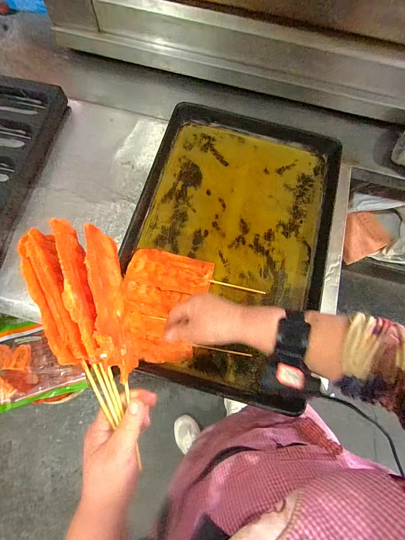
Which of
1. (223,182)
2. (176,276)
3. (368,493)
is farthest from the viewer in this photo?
(223,182)

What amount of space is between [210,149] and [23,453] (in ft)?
4.407

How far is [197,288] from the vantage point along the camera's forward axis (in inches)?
21.22

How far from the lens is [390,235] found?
3.891ft

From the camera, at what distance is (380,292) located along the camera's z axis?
1.350 metres

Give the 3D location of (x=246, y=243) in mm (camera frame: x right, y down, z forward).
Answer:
(97, -57, 593)

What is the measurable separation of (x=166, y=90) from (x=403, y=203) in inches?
35.38

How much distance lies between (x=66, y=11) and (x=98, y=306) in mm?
822

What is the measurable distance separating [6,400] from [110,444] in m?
0.744

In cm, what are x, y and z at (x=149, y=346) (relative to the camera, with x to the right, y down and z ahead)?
(-10.0, 14.4, 51.2)

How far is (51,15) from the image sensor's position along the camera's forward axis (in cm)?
69.6

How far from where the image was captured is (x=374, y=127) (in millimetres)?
745

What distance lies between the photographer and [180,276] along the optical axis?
54.9 centimetres

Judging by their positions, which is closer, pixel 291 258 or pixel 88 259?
pixel 88 259

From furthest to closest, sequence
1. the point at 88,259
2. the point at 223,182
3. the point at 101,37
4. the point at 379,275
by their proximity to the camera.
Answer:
the point at 379,275, the point at 101,37, the point at 223,182, the point at 88,259

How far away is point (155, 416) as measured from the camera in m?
1.125

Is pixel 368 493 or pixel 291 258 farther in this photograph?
pixel 291 258

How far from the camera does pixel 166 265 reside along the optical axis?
0.557m

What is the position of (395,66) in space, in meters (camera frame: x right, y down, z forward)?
(0.451, -0.475, 0.634)

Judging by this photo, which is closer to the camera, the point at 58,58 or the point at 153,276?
the point at 153,276

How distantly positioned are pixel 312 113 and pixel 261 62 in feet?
0.662

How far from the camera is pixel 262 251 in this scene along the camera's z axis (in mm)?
590

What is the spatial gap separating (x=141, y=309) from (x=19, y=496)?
1127 mm
